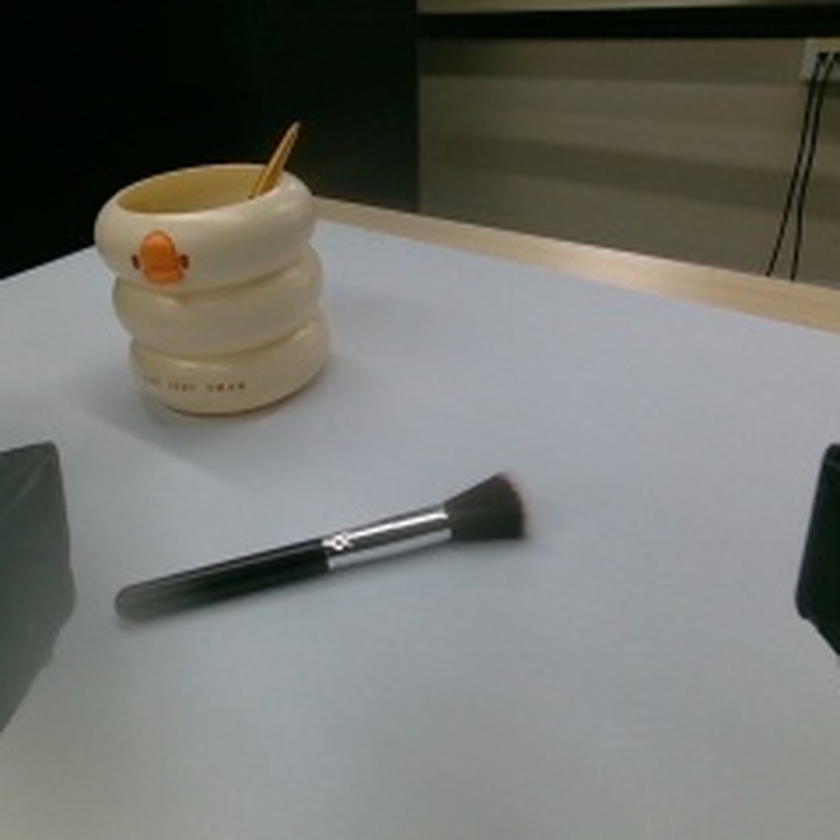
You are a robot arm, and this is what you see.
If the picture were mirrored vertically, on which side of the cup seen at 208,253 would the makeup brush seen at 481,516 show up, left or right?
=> Right.
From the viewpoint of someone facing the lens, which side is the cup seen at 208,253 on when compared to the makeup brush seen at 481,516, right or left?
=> Right.
